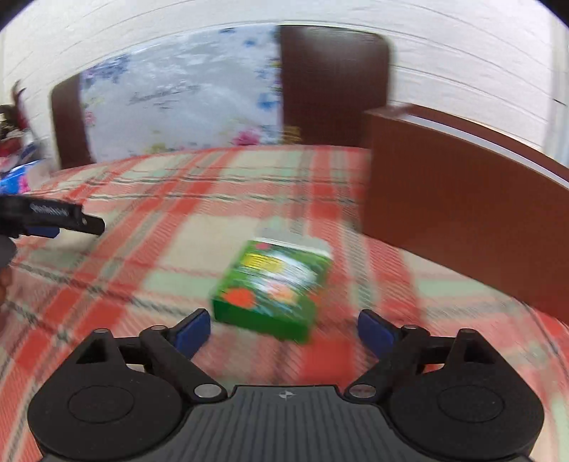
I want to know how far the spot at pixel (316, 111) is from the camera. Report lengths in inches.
16.8in
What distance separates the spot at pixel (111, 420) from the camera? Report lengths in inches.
1.5in
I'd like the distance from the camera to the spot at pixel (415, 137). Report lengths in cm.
15.2cm
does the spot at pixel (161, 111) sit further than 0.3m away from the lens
Yes
